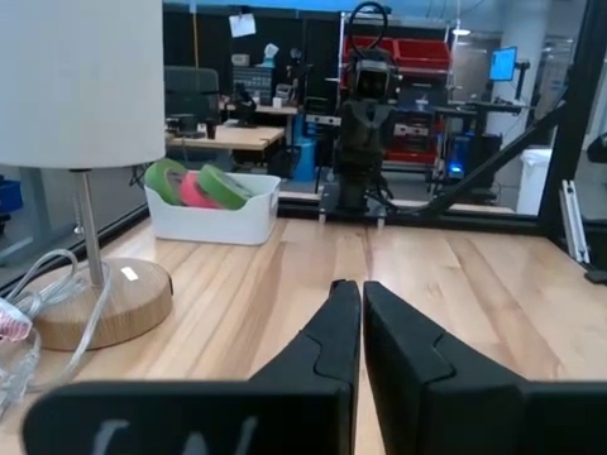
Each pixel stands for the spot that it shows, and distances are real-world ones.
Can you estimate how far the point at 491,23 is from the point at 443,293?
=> They're about 5.28 metres apart.
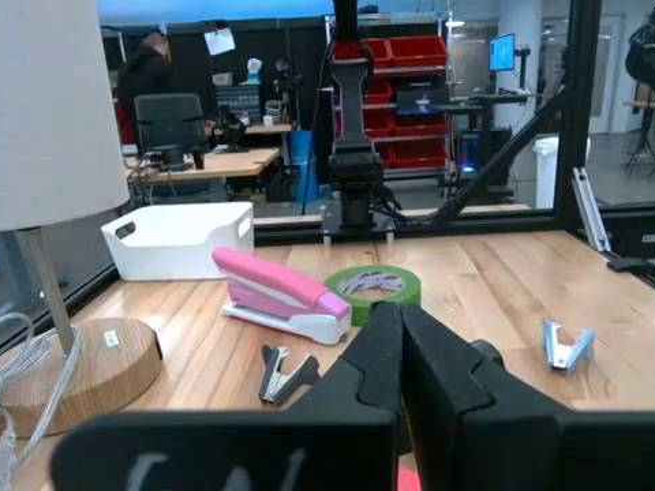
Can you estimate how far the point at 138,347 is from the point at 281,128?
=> They're about 4.27 metres apart.
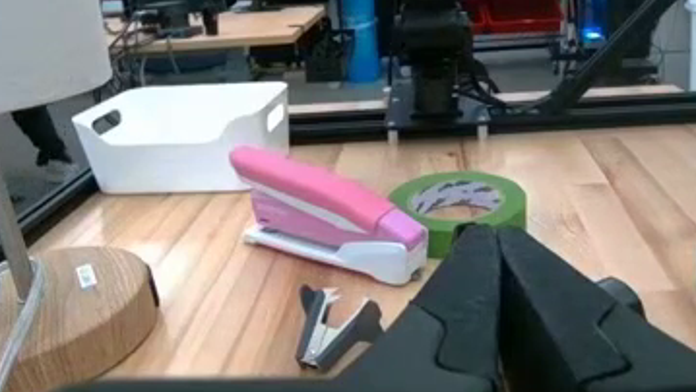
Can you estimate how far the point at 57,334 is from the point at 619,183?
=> They're about 0.48 metres apart.
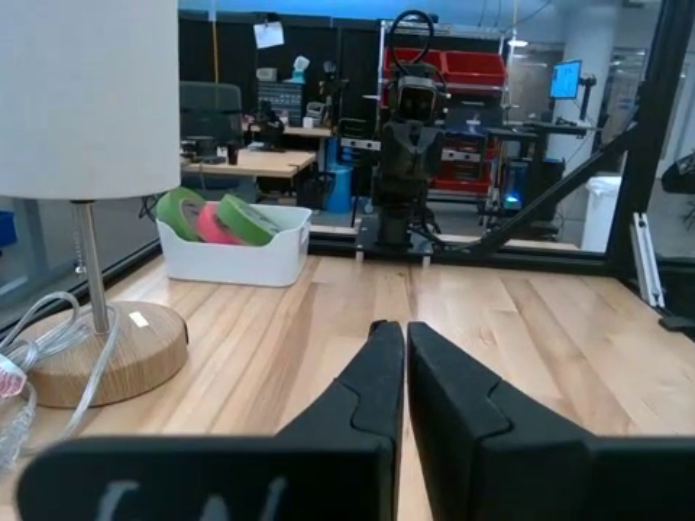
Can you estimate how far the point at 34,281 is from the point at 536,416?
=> They're about 3.14 metres apart.
